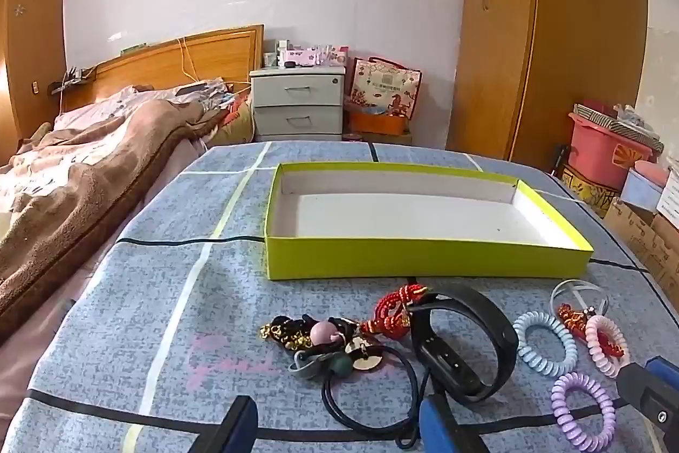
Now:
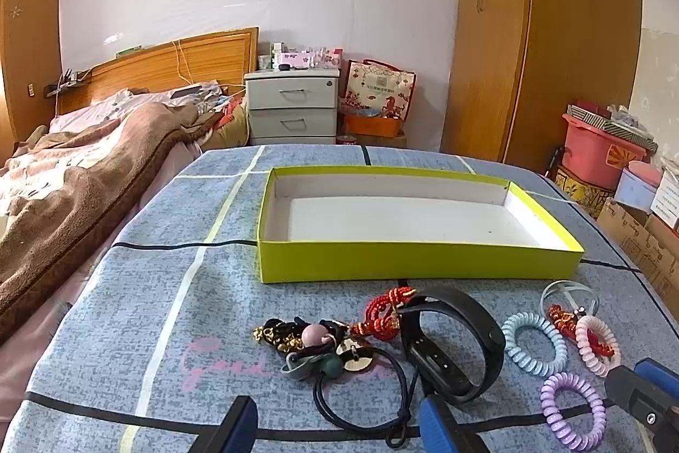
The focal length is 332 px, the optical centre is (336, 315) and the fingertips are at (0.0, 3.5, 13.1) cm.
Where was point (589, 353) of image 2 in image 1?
[599, 353]
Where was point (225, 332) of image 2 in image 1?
[230, 329]
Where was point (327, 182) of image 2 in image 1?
[335, 178]
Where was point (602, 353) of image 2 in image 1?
[611, 353]
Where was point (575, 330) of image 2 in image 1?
[585, 329]
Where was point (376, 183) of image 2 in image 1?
[384, 180]
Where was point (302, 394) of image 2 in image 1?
[310, 393]
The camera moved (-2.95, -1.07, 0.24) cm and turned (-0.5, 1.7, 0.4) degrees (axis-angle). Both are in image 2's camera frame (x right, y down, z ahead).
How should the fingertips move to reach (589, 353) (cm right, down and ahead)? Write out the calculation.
In image 1: (599, 353)
Lens distortion: too large to triangulate
Estimated depth ~ 17.8 cm
Right of the camera ~ 17.3 cm
Down from the camera ~ 2.6 cm
Offset = (right, down, depth) - fingertips = (17.3, 2.6, 17.8) - (0.0, 3.5, 13.1) = (17.3, -0.9, 4.7) cm
Would closing now pinch that exact spot? no
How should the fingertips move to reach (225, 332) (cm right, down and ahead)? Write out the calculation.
In image 1: (230, 329)
Lens distortion: too large to triangulate
Estimated depth ~ 19.6 cm
Right of the camera ~ -6.9 cm
Down from the camera ~ 1.0 cm
Offset = (right, down, depth) - fingertips = (-6.9, 1.0, 19.6) - (0.0, 3.5, 13.1) = (-6.9, -2.5, 6.5) cm
Would closing now pinch that exact spot? no
